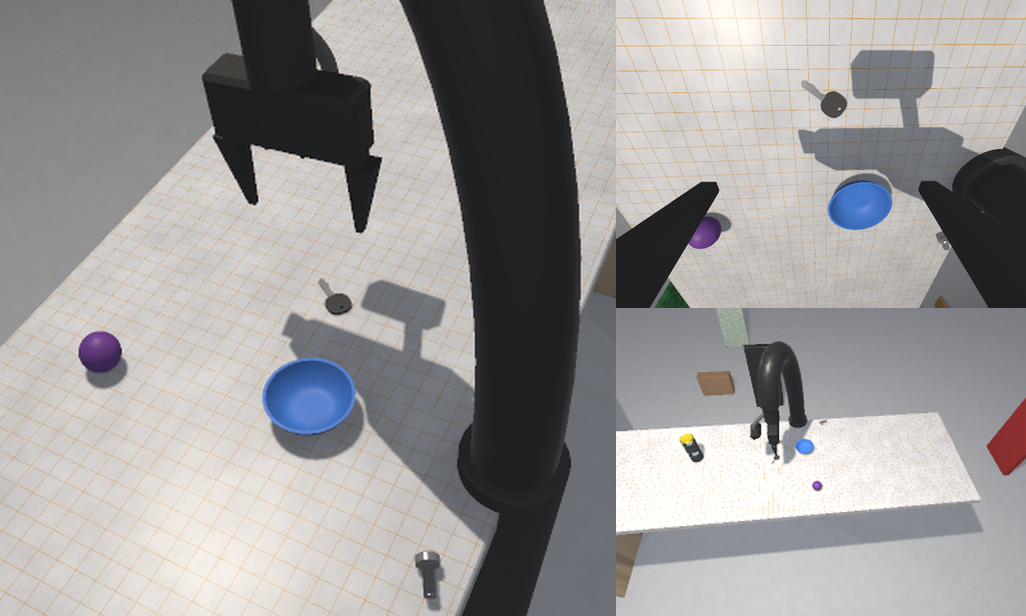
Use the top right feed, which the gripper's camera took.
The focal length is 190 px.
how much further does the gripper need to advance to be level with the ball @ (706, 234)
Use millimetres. ~80 millimetres.
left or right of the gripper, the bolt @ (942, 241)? Right.
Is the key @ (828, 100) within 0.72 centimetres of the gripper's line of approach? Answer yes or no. No.
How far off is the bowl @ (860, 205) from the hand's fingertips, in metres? ~0.185 metres.
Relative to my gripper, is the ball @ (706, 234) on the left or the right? Left.
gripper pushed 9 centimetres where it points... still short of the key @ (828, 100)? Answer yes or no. Yes.
